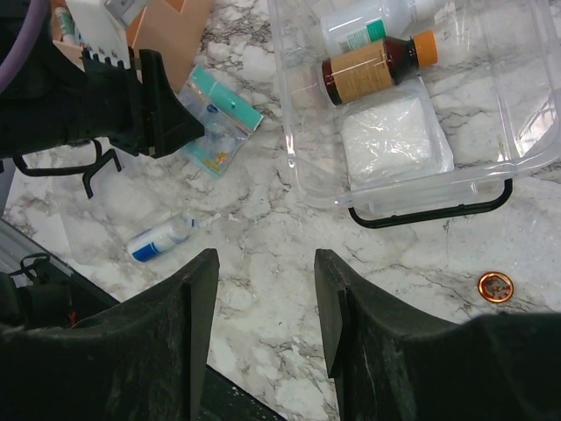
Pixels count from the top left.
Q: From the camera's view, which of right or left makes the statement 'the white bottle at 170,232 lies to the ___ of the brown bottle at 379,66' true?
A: left
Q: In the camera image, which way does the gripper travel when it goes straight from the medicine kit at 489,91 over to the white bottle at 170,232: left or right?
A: left
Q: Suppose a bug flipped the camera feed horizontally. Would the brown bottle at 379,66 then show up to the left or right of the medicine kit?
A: right
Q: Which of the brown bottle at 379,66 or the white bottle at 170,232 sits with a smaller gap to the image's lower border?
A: the white bottle
